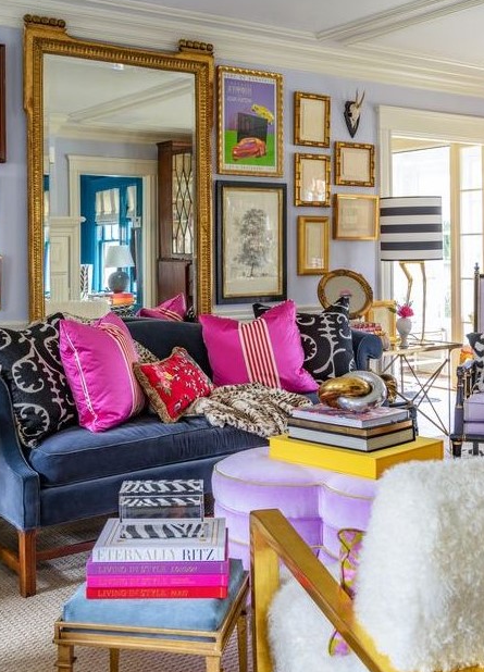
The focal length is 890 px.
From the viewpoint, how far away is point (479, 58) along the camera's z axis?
5784mm

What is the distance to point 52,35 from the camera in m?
4.33

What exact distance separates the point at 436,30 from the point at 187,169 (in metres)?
1.64

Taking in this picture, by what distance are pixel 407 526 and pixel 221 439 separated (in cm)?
249

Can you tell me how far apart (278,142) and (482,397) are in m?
1.90

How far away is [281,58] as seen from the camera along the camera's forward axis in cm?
525

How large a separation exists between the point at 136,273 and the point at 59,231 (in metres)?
0.50

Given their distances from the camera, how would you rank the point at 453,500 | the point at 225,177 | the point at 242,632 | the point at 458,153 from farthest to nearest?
the point at 458,153 → the point at 225,177 → the point at 242,632 → the point at 453,500

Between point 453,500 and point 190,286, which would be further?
point 190,286

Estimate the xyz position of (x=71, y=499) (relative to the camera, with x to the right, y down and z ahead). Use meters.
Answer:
(-0.64, 0.62, 3.36)

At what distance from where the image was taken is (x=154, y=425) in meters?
3.73

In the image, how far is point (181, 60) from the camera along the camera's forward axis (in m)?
4.78

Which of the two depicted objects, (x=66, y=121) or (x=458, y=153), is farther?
(x=458, y=153)

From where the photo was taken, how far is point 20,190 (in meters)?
4.33

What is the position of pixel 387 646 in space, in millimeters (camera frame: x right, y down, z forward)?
(229, 488, 1406)

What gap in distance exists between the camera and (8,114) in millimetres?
4272

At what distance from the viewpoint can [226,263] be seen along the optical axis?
5122 millimetres

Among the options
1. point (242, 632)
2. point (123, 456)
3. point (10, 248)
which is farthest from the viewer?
point (10, 248)

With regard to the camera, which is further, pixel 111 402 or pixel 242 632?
pixel 111 402

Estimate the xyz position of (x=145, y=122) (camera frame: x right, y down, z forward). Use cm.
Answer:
(-51, -113, 471)

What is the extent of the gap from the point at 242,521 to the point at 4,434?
102 centimetres

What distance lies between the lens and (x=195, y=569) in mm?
2005

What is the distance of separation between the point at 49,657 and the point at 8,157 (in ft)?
8.09
